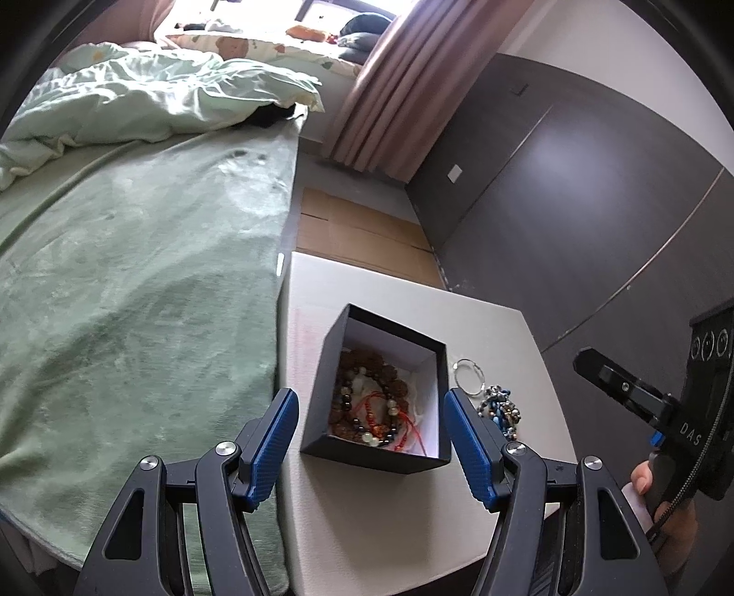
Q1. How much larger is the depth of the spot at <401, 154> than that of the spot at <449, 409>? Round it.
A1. Roughly 139 cm.

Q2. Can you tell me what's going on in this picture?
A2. A two-jawed gripper is held over a pale bedside surface with an open box of beaded jewelry and more jewelry beside it, next to a bed with green bedding.

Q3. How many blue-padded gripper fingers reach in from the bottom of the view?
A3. Two

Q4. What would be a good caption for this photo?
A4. A gripper approaches a box of beaded jewelry in a bedroom.

